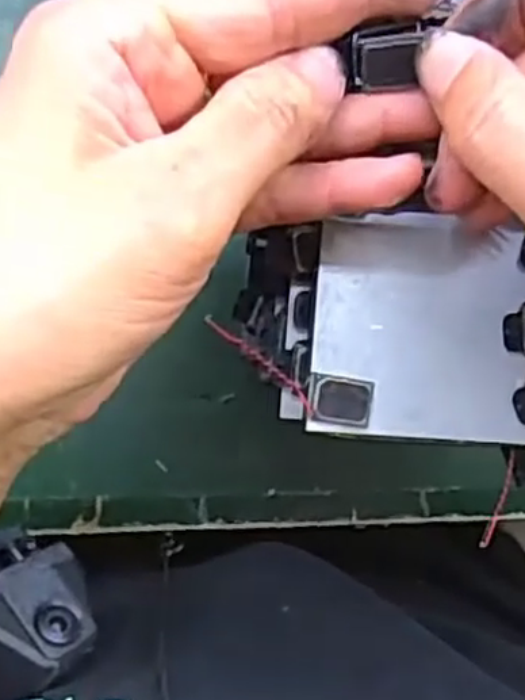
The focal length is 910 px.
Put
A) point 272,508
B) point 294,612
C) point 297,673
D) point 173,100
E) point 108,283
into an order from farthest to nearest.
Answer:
1. point 272,508
2. point 294,612
3. point 297,673
4. point 173,100
5. point 108,283

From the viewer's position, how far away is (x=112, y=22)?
0.187m

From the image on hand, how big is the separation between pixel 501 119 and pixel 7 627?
16.0 cm

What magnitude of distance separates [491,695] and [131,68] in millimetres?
178

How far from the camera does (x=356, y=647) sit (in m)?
0.255

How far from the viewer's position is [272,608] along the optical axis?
276 mm

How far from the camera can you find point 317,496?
34.7 centimetres

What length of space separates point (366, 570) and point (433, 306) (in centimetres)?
15.2

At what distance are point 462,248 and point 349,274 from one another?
0.033 meters

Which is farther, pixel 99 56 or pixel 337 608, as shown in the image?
pixel 337 608

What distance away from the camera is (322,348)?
25.2 cm

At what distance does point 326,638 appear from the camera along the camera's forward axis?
0.260 m

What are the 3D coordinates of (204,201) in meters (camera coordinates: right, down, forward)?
(-0.011, -0.029, 0.183)

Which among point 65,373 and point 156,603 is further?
point 156,603

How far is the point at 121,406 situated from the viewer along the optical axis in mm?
341

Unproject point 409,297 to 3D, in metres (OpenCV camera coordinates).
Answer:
(0.041, -0.015, 0.255)

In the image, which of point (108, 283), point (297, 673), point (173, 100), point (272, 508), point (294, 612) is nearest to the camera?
point (108, 283)

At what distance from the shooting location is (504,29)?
207 millimetres

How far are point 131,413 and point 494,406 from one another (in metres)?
0.143

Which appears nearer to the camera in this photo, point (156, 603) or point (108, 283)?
point (108, 283)

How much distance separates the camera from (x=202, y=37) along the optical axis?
0.642 feet

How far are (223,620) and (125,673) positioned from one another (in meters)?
0.043

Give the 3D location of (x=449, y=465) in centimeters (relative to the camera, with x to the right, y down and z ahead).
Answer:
(7.3, 4.5, 35.0)
